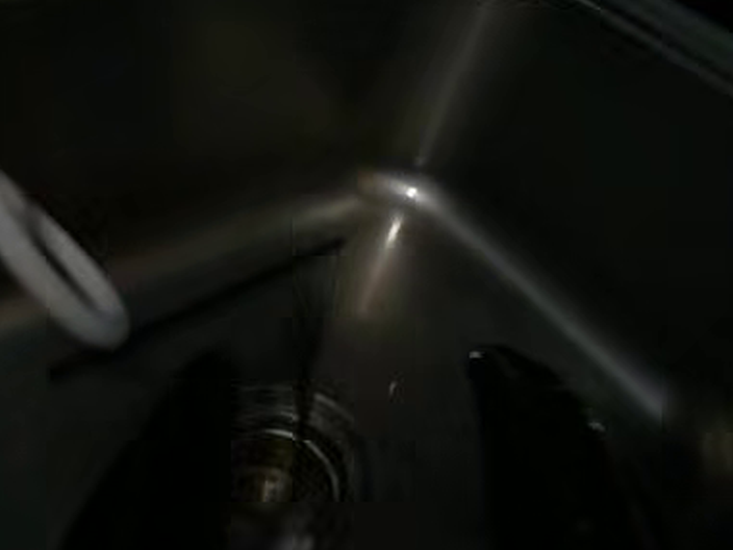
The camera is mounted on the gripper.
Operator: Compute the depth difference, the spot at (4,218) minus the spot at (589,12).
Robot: About -9.4 in.
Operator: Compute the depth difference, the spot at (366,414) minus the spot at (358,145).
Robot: About -3.0 in.
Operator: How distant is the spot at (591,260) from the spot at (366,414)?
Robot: 7.0 in or so.
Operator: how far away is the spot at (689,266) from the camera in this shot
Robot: 18.1 in.
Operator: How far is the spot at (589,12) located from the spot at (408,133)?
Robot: The distance is about 5.1 in.
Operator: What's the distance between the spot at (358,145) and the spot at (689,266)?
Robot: Around 8.4 in, point to point.
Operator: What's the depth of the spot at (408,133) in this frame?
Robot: Close to 20.5 in.
